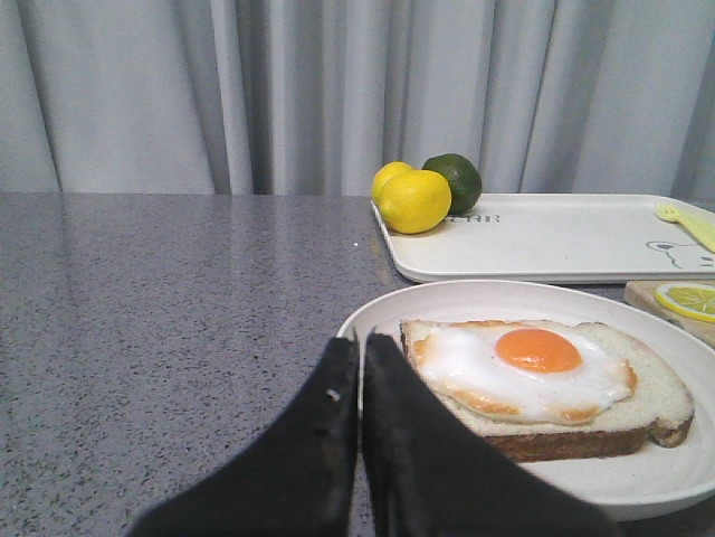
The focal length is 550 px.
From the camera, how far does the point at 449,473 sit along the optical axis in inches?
2.60

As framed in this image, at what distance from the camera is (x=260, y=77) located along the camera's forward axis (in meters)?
0.698

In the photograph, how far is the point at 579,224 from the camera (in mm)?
596

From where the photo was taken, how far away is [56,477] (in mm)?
232

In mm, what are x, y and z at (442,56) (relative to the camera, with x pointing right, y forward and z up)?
(105, 682, 232)

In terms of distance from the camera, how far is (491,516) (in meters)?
0.058

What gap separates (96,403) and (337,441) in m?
0.248

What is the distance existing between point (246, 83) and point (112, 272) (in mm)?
335

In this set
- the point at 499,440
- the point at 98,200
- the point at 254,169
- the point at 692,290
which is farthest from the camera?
the point at 254,169

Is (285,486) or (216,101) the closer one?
(285,486)

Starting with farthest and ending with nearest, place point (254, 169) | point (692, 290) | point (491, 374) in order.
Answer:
point (254, 169) → point (692, 290) → point (491, 374)

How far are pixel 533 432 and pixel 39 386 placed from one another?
0.828ft

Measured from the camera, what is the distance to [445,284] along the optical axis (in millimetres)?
365

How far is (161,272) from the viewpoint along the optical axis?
453mm

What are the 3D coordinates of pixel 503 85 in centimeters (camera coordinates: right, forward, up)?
(18.4, 70.1, 20.1)

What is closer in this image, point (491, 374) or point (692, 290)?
point (491, 374)

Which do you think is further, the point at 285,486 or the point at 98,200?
the point at 98,200

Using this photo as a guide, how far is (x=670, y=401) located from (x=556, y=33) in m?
0.547

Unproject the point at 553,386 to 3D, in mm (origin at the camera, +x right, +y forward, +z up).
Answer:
(92, 259, -67)

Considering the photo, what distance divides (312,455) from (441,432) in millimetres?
18

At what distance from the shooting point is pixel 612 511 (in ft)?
0.608

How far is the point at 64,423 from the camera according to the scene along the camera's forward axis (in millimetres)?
266

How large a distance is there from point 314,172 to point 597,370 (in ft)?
1.781
